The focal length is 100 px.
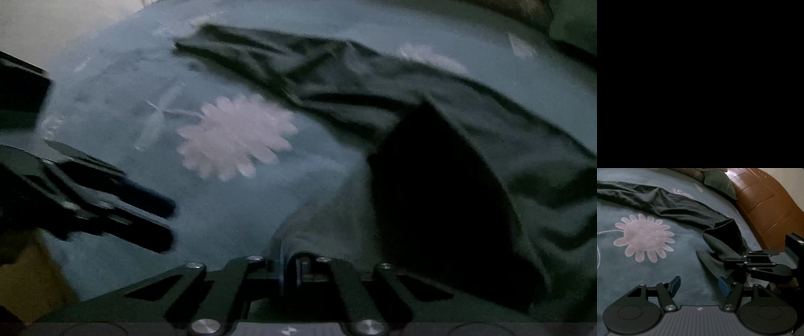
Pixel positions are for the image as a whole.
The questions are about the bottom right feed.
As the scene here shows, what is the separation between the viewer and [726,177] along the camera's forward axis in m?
0.793

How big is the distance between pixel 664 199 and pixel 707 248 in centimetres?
22.5

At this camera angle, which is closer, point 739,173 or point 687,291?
point 687,291

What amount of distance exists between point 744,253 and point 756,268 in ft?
0.880

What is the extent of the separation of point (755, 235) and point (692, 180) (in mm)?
727

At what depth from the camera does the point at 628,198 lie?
0.195 metres

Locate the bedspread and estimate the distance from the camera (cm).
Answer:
(634, 264), 14.9 cm

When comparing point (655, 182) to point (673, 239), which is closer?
point (673, 239)

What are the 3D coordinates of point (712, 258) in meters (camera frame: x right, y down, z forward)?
(0.031, 0.018, 0.267)

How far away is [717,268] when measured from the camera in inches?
10.10

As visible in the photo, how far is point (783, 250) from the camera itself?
0.623 m

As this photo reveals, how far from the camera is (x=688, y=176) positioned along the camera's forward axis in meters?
0.675

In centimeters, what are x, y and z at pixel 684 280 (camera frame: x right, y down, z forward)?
(-3.3, 5.9, 20.0)

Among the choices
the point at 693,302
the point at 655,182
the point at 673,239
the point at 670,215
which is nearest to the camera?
the point at 693,302

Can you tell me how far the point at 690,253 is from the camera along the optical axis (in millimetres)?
249

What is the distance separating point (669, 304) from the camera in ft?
0.209

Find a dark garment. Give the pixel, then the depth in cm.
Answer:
(669, 205), 29.6 cm

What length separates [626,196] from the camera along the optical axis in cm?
19.4

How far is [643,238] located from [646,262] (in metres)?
0.056
